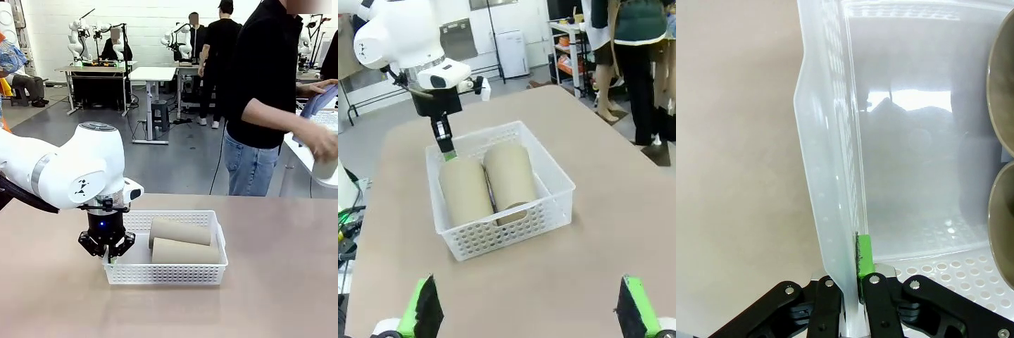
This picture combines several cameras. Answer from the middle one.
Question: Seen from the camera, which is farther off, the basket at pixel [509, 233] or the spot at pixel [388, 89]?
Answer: spot at pixel [388, 89]

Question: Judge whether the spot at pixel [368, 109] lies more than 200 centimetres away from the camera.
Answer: Yes.

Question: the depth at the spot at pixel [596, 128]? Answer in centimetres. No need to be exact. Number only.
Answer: 77

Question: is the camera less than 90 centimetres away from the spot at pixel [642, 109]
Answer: No.

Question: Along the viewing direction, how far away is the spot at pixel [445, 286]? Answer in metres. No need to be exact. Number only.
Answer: 0.46

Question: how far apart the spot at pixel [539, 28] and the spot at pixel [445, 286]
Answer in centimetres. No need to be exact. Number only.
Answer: 408

